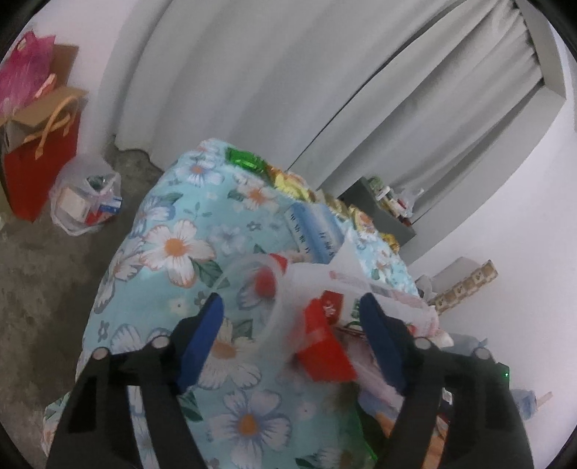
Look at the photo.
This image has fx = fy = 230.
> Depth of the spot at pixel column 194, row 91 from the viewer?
Around 72.9 cm
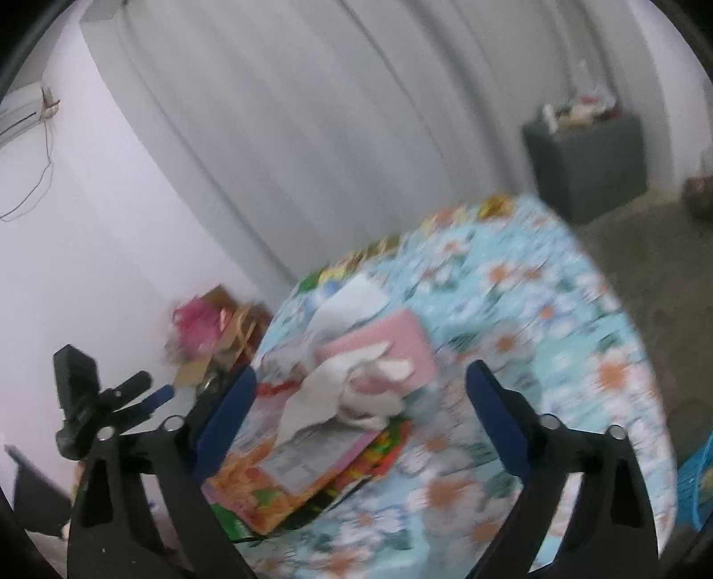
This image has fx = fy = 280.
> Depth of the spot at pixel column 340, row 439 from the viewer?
Around 23.0 cm
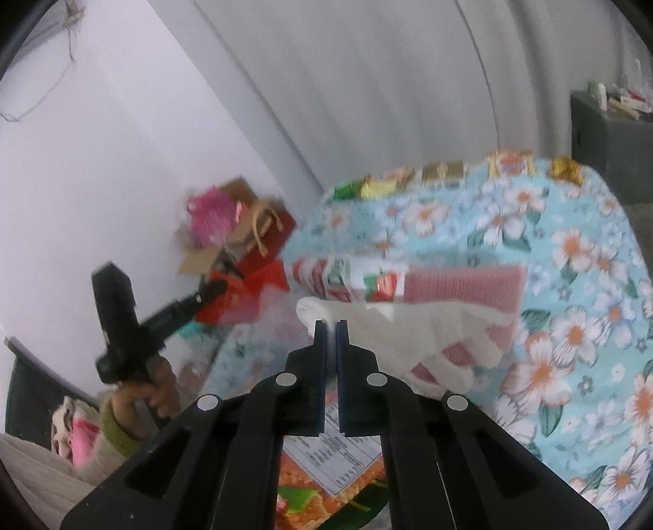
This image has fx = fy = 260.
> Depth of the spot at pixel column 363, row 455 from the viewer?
Around 14.0 cm
